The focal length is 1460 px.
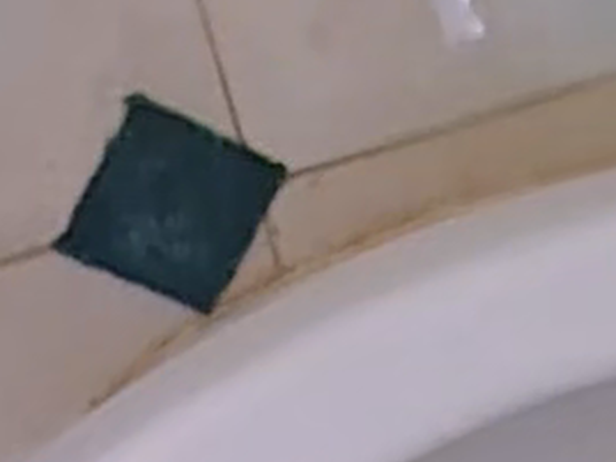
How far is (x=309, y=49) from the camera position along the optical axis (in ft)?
2.16

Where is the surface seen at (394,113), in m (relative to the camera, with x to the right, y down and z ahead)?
(0.040, -0.054, 0.670)

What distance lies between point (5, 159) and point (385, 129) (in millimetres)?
171

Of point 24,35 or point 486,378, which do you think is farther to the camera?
point 24,35

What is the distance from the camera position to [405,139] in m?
0.67

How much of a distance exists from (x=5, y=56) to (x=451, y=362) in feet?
1.35

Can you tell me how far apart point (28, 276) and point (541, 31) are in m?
0.26

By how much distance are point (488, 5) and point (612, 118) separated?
0.269ft

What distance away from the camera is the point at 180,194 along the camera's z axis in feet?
2.15

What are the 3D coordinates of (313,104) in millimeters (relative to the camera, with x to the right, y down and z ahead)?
(3, -57, 661)

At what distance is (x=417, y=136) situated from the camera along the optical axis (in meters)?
0.67

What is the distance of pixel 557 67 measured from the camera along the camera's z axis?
68.4 centimetres

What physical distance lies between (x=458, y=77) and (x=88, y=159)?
0.17 meters

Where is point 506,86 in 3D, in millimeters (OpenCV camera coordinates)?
(93, -68, 682)

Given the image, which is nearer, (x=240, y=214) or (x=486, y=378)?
(x=486, y=378)

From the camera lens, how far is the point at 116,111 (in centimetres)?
64.9

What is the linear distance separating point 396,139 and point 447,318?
393 millimetres

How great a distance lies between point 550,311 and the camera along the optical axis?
11.11 inches

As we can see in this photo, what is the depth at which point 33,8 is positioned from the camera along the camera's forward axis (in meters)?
0.65

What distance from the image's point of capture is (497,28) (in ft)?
2.22
